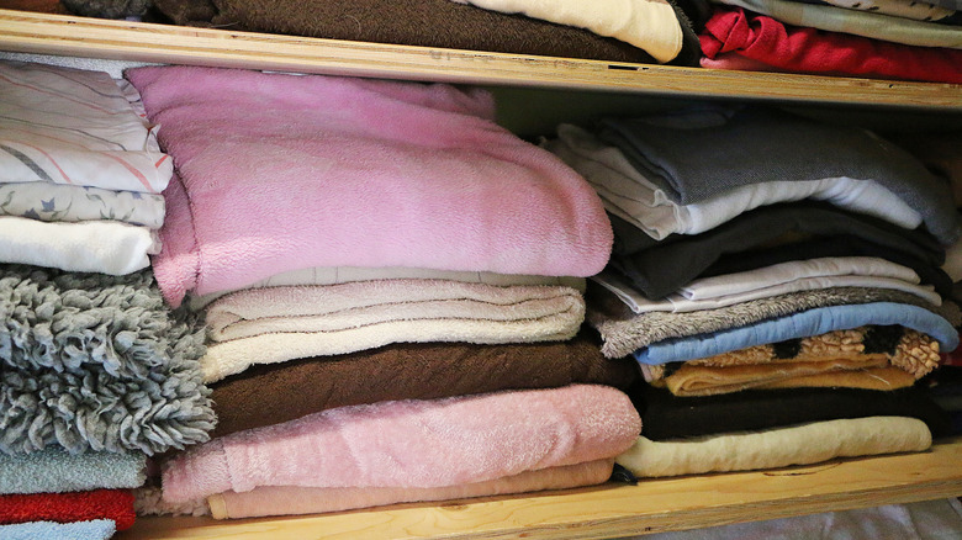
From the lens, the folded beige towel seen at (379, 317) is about 0.957 metres away.
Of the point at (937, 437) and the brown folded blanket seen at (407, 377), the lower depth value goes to the brown folded blanket seen at (407, 377).
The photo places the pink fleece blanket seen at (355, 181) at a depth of 0.935 metres.
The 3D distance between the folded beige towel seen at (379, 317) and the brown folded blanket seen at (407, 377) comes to 0.057 metres.
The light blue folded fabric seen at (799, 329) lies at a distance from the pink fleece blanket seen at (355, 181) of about 0.445 metres.
